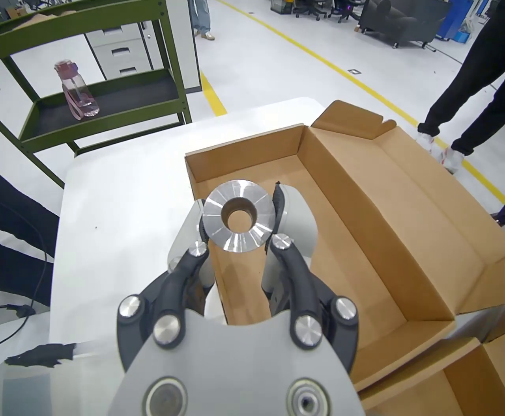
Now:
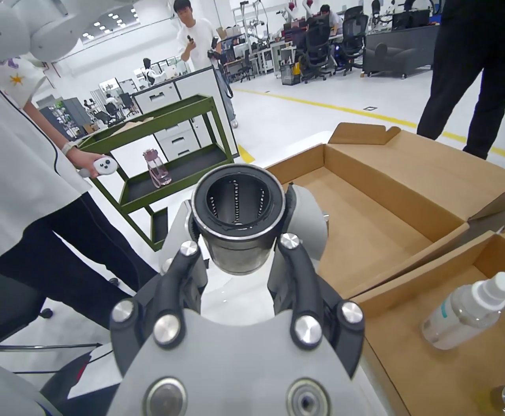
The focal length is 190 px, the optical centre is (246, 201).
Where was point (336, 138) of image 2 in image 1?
[323, 121]
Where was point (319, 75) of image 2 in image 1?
[313, 12]
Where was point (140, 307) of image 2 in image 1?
on the gripper
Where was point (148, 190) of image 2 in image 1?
[65, 121]
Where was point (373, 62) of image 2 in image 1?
[372, 17]
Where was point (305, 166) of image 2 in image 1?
[271, 151]
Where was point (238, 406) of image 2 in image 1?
on the gripper
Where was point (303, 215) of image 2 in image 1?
moved
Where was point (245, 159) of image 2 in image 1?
[209, 98]
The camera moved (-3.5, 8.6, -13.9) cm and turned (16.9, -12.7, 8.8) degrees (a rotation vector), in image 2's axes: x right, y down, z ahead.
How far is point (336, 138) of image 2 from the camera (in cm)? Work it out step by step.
In image 1: (323, 121)
Lens distortion: small
Corrected for the turn = (323, 121) rotated by (-16.9, 12.7, -8.8) degrees = (358, 162)
Disparity in y = 162 - 138 = 24 px
Pixels from centre = 162 - 201 = -39 px
Depth = (focal length * move down - pixels from centre * move ahead) / disparity = (190 * 8.6 - (-39) * (-13.9)) / 24 = (1634 - 542.1) / 24 = 1091.9 / 24 = 45.5 cm
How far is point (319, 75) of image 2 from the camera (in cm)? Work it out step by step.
In image 1: (313, 12)
Lens distortion: too large to triangulate
Depth: about 357.6 cm
